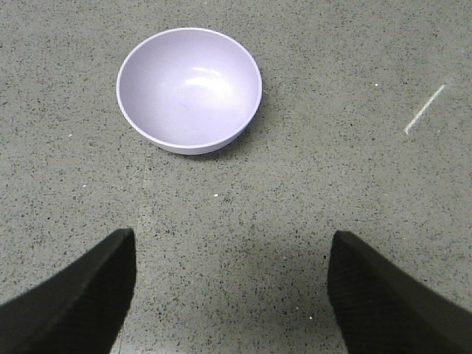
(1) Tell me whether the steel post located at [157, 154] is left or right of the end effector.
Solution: I can't see the steel post here.
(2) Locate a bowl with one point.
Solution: [189, 88]
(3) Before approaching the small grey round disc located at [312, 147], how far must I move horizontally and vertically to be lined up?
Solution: No small grey round disc in view, so I can't say.
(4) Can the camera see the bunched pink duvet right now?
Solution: No.
